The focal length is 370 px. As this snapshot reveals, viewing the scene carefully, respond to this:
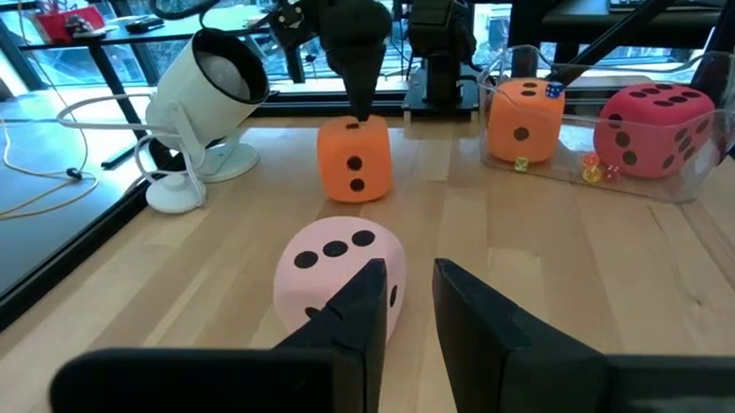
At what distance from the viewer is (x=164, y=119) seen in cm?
48.8

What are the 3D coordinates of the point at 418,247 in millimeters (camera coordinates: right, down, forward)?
(48, 38, 380)

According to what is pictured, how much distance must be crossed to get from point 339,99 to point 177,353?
711 mm

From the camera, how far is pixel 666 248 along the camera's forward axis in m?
0.347

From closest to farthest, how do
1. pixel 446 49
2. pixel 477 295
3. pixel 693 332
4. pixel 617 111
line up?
pixel 477 295 → pixel 693 332 → pixel 617 111 → pixel 446 49

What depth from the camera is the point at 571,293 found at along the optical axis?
315mm

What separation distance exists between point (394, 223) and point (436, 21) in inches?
12.43

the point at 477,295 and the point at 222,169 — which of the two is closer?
the point at 477,295

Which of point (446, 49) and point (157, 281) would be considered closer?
point (157, 281)

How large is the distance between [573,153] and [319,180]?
321mm

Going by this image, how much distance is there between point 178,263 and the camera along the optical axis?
400 mm

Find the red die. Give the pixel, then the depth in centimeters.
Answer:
(650,124), 38.8 centimeters

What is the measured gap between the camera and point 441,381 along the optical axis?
0.263 m

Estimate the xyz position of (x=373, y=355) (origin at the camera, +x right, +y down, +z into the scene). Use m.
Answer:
(0.001, 0.028, 0.072)

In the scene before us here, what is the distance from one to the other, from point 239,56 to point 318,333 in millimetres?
524

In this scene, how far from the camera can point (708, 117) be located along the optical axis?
363mm

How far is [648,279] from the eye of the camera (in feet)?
1.046

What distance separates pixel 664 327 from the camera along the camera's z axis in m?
0.280
